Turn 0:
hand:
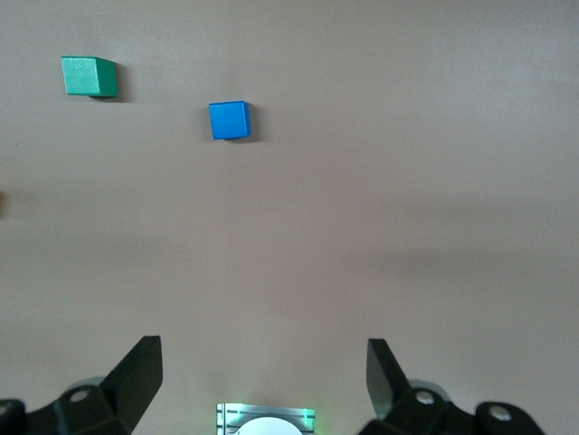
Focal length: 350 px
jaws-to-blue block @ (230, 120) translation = Left: 7.1 centimeters / up: 15.8 centimeters / forward: 34.3 centimeters.
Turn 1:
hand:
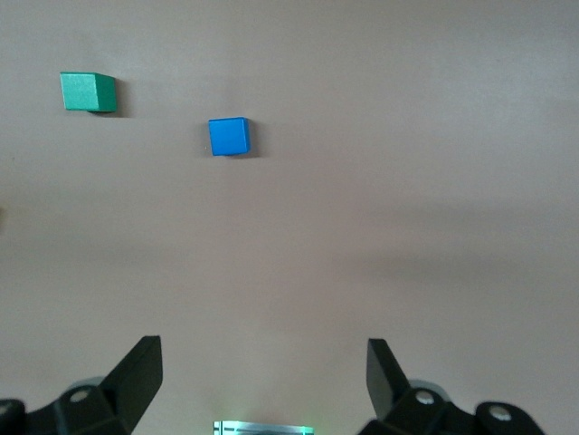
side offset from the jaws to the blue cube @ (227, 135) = Left: 7.4 centimeters.
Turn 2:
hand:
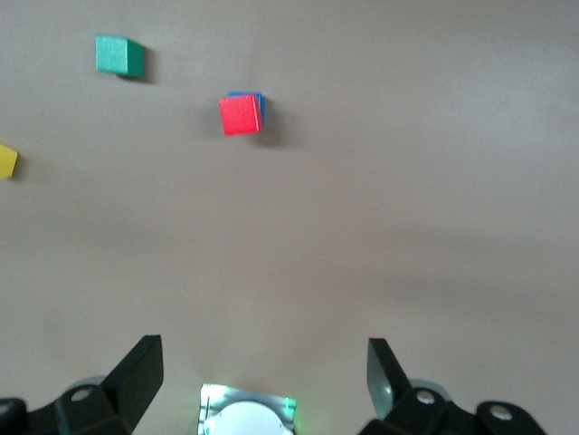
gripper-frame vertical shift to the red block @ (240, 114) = Up: 16.5 centimeters.
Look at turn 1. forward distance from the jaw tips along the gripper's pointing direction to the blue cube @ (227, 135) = 33.6 centimeters.
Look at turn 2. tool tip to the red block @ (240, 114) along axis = 34.1 centimeters.
